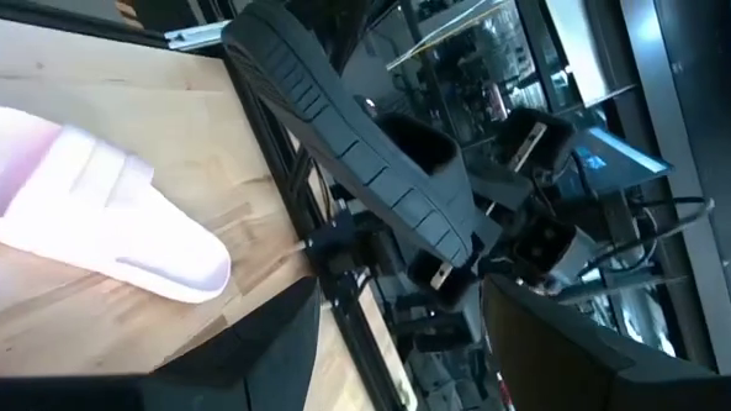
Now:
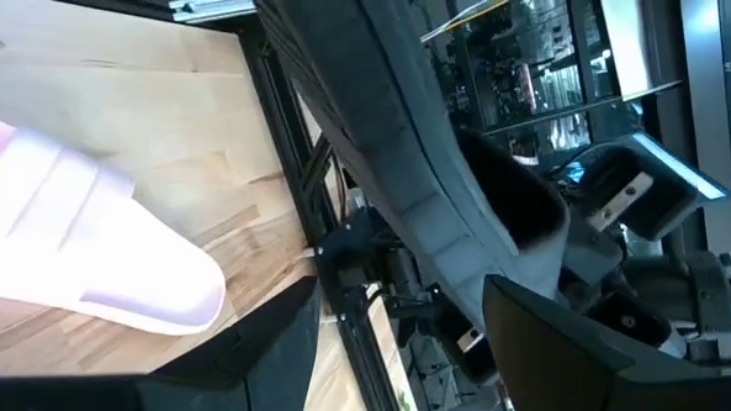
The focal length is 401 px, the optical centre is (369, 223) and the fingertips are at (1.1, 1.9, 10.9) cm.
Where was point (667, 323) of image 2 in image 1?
[573, 227]
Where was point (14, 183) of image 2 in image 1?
[66, 161]
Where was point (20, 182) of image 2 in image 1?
[71, 161]
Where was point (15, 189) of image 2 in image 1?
[68, 166]
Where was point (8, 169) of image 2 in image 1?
[61, 151]
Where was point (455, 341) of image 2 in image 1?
[429, 285]
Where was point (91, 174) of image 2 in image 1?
[121, 159]
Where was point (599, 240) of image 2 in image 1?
[515, 178]
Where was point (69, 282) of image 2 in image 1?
[108, 246]
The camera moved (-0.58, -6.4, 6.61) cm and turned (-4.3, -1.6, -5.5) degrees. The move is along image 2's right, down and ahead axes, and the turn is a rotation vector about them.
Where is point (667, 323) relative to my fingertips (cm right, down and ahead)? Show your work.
In image 1: (573, 227)
Lens distortion: small
Without the rotation = (573, 227) rotated by (4.3, 1.6, 5.5) degrees = (587, 217)
Shift in y = 217 - 323 = -106 px
Pixels from centre = 217 - 223 = -6 px
Depth = (focal length * move down - pixels from centre * move ahead) / shift = (401 * (-6.4) - (-6) * 6.61) / (-106) = (-2566.4 - (-39.66)) / (-106) = -2526.74 / (-106) = 23.8 cm
Right of the camera: about 17.9 cm
Down from the camera: about 6.1 cm
Offset = (right, down, depth) - fingertips = (17.9, 6.1, 23.8) - (1.1, 1.9, 10.9) = (16.8, 4.2, 12.9) cm
Between the fingers? no
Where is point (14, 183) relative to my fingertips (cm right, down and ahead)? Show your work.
In image 1: (66, 161)
Lens distortion: small
Without the rotation = (66, 161) rotated by (4.3, 1.6, 5.5) degrees = (87, 103)
Shift in y = 103 - 183 = -80 px
Pixels from centre = 103 - 223 = -120 px
Depth = (focal length * move down - pixels from centre * move ahead) / shift = (401 * (-6.4) - (-120) * 6.61) / (-80) = (-2566.4 - (-793.2)) / (-80) = -1773.2 / (-80) = 22.2 cm
Right of the camera: about -20.0 cm
Down from the camera: about -2.2 cm
Offset = (right, down, depth) - fingertips = (-20.0, -2.2, 22.2) - (1.1, 1.9, 10.9) = (-21.1, -4.1, 11.3) cm
Between the fingers? no
